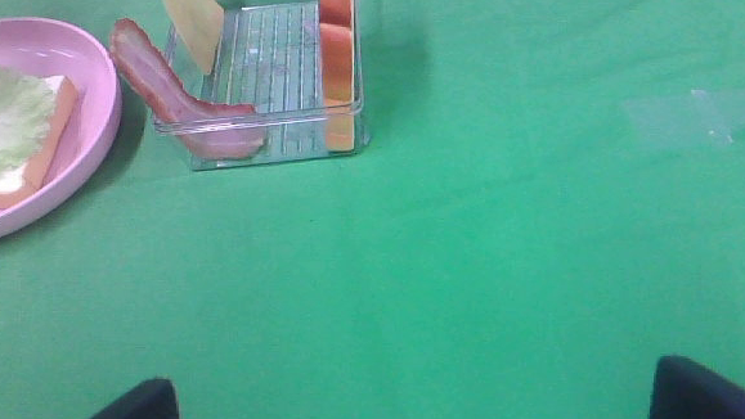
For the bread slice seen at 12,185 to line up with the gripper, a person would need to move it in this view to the right.
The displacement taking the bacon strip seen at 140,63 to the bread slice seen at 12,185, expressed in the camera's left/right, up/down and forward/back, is 0.088 metres left, 0.072 metres down and 0.019 metres forward.
